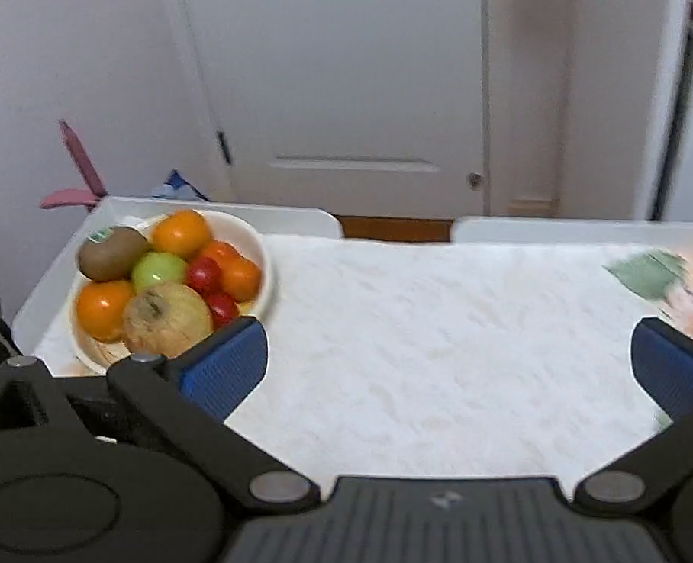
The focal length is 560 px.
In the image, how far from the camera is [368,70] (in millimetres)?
1340

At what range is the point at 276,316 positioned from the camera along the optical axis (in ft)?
1.612

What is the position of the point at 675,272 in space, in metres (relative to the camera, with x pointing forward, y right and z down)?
(0.434, 0.281, 0.000)

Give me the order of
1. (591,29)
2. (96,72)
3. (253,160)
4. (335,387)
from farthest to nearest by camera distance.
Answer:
(253,160)
(96,72)
(591,29)
(335,387)

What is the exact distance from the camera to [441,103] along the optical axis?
1.357 metres

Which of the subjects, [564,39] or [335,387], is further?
[564,39]

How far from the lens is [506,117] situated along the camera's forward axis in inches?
52.74

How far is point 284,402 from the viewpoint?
1.413 feet

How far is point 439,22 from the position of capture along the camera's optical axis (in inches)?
47.13

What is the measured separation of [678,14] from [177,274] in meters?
0.474

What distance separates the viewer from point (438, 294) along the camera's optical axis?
1.570 feet

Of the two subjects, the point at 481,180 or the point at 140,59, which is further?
the point at 481,180

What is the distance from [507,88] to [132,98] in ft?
3.038

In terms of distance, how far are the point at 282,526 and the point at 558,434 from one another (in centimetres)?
35.9

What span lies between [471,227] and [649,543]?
0.459m

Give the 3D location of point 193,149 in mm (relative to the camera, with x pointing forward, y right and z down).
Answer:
(1585, -452, -365)

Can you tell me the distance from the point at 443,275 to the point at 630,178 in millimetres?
244

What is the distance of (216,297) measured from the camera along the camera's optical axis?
47.3 centimetres

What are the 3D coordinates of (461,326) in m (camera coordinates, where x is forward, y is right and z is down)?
(0.454, 0.092, 0.037)

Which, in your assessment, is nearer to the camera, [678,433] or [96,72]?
[678,433]

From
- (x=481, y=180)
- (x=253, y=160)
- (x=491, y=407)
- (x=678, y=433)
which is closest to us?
(x=678, y=433)

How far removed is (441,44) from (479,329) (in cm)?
99.4

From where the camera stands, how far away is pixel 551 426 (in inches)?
14.86
